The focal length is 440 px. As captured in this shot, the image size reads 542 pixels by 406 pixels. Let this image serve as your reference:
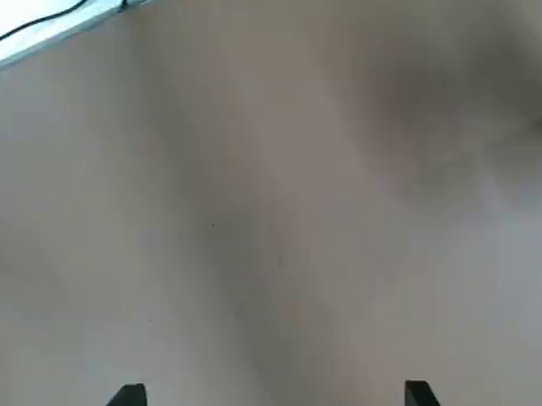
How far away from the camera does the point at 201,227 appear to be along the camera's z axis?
1.932ft

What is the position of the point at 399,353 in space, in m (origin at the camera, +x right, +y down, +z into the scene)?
(0.170, 0.200, 0.555)

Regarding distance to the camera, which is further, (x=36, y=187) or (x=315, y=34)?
(x=36, y=187)

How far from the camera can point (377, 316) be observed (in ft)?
1.83

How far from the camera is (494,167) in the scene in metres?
0.55

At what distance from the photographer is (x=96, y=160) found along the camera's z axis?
0.61 meters

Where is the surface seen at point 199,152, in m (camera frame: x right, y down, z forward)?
(-0.093, -0.065, 0.591)

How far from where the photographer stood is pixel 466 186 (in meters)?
0.55

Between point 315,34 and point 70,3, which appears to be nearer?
point 315,34

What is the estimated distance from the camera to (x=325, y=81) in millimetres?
572

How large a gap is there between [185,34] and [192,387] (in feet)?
1.55

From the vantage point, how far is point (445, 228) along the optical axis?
21.68 inches

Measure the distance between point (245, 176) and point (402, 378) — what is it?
339 millimetres

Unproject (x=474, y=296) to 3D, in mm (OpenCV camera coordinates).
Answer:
(266, 121, 545)

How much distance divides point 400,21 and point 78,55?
1.392 feet

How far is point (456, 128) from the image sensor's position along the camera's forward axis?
1.808 feet

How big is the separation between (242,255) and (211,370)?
0.534 feet

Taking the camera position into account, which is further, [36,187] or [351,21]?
[36,187]

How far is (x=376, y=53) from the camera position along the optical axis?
56.5 centimetres

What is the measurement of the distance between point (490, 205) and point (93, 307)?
1.794ft

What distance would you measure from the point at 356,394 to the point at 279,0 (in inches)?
20.76
